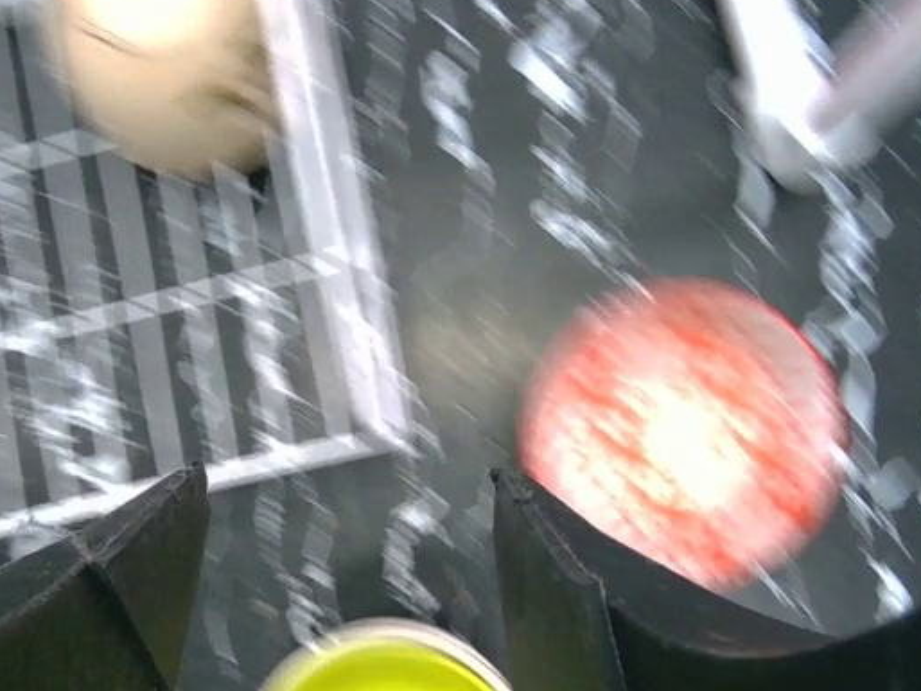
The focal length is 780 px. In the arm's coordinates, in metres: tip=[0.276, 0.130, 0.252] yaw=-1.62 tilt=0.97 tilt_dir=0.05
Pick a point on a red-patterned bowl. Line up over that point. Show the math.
Red-patterned bowl: at (683, 429)
Spot straight below the gripper: (431, 477)
Offset right in the picture ≈ 0.106 m
Offset up in the picture ≈ 0.018 m
Picture right, in the arm's axes = (cos(yaw), sin(yaw)) = (cos(-1.62), sin(-1.62)) = (-0.049, -0.999)
Picture up, in the arm's axes = (-sin(yaw), cos(yaw)) = (0.999, -0.049)
Move = offset right × picture right + offset up × picture up = 0.106 × (-0.049, -0.999) + 0.018 × (0.999, -0.049) = (0.013, -0.107) m
New position = tip + move = (0.276, 0.130) + (0.013, -0.107) = (0.289, 0.023) m
Distance to move = √(0.013² + (-0.107)²) = 0.108 m
Lined up already (within 0.02 m)? 0.108 ≥ 0.02, so no
